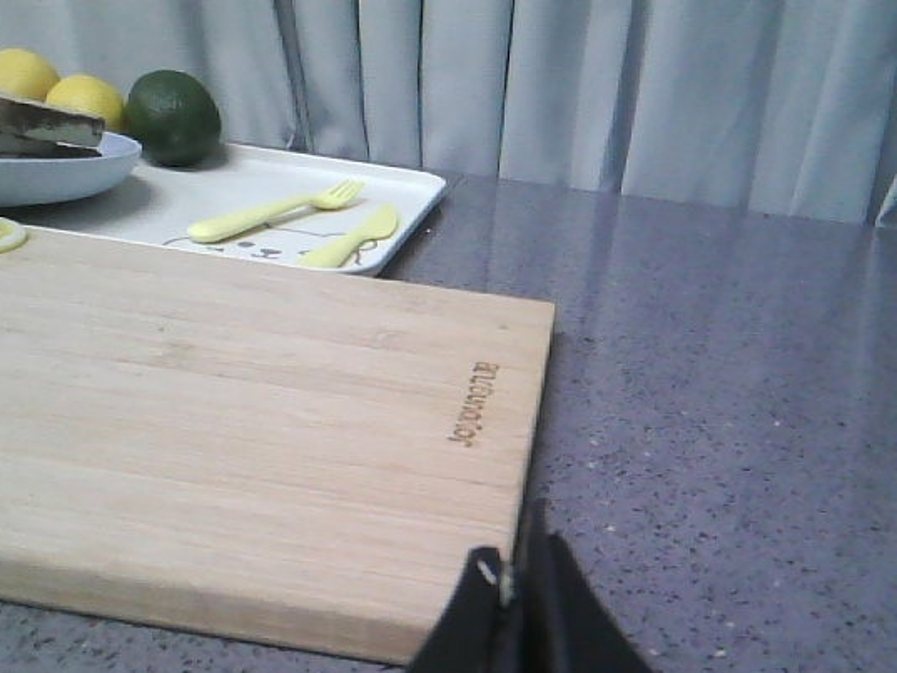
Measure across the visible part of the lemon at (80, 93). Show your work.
Real span ≈ 5.3 cm
Edge pixels: (56, 83), (122, 111)
Span in pixels = sqrt((122 - 56)^2 + (111 - 83)^2) = 72 px
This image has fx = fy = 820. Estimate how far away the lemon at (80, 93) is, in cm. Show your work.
Distance = focal length * real span / span in pixels = 820 * 5.3 / 72 = 60.4 cm
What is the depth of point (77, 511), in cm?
23.0
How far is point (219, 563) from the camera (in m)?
0.217
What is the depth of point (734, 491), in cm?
30.7
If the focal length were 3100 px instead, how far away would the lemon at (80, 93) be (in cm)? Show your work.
Distance = focal length * real span / span in pixels = 3100 * 5.3 / 72 = 228.2 cm
